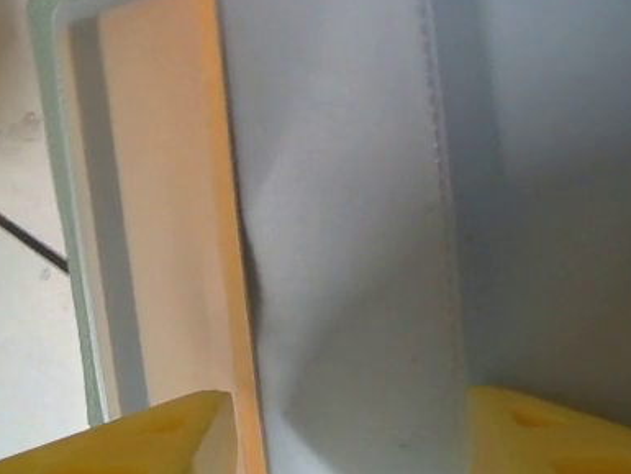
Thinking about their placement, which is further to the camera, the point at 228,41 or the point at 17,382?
the point at 17,382

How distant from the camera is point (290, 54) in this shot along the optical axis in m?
0.106

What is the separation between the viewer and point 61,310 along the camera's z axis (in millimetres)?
173

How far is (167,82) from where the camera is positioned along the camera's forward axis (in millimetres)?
125

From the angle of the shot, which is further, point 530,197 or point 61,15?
point 61,15

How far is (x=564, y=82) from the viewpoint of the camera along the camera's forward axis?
8.5cm

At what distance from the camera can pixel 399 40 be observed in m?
0.095

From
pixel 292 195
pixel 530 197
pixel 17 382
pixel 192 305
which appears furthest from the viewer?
pixel 17 382

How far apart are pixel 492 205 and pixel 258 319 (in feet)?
0.168

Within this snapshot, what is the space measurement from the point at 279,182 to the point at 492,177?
1.48 inches

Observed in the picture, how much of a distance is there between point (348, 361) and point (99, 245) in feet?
0.235

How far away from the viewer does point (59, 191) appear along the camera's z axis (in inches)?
6.36

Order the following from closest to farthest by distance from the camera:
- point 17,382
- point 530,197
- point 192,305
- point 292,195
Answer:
point 530,197
point 292,195
point 192,305
point 17,382

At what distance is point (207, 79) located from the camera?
0.117 meters

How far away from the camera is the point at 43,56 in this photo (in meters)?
0.155

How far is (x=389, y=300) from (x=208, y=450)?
3.9 cm

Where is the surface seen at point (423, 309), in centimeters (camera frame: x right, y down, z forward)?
(1.7, 1.1, 10.3)

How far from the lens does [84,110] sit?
0.146m

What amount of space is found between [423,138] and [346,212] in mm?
18

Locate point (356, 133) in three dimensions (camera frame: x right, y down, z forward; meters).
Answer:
(0.007, -0.017, 0.102)

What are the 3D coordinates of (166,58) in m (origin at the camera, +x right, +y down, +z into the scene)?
(-0.029, -0.035, 0.124)

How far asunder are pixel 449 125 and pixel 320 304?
3.9 centimetres

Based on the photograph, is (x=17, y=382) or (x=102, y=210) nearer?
(x=102, y=210)
